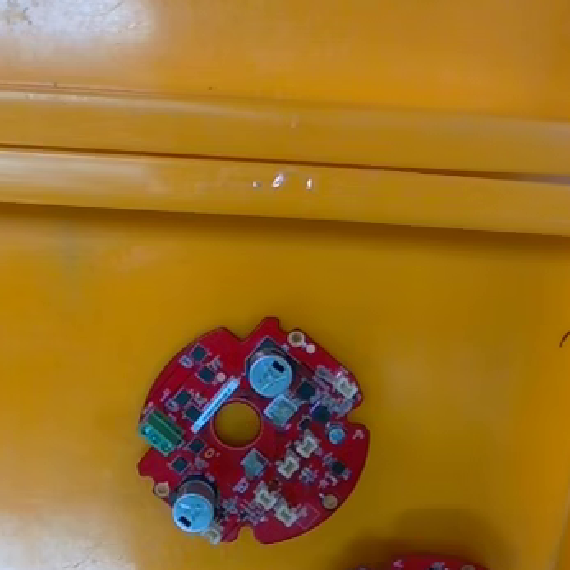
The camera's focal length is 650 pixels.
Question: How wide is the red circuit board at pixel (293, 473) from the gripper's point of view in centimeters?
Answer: 9.0 cm.

